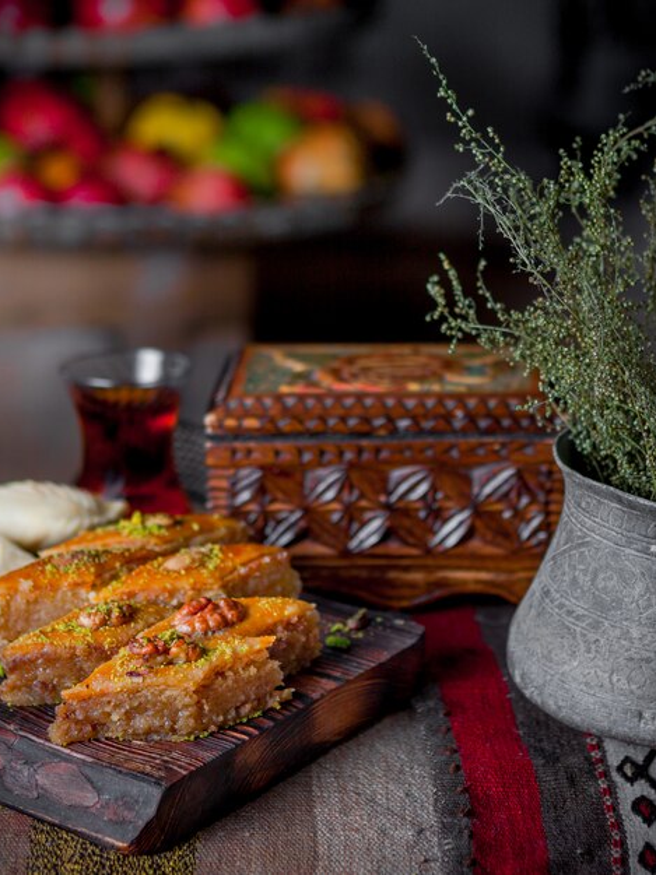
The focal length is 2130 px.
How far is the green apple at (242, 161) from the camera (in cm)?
133.0
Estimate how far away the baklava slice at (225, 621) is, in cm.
85.7
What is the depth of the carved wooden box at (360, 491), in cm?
97.0
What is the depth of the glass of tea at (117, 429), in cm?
100.8
